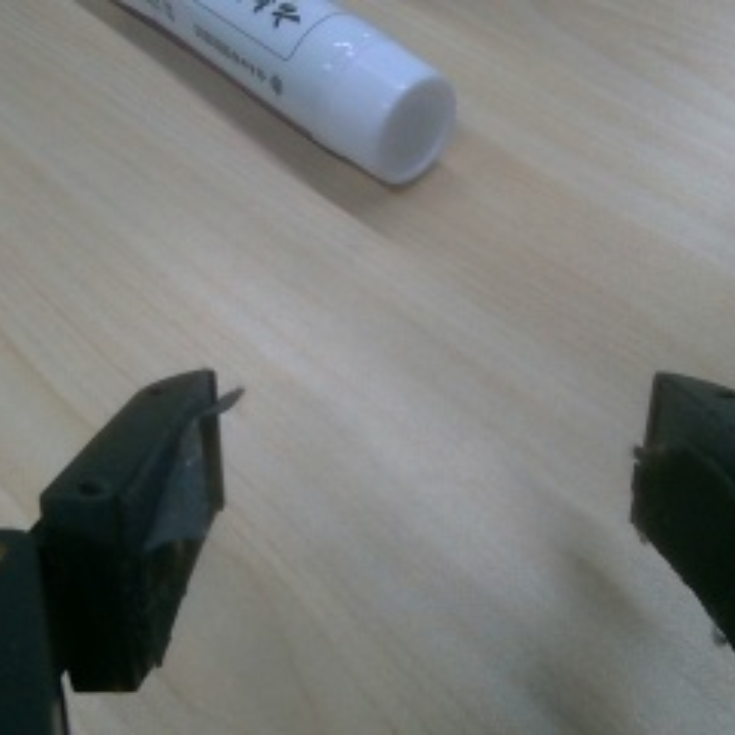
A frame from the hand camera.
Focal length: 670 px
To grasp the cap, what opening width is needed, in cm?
Best guess: 3.2 cm.
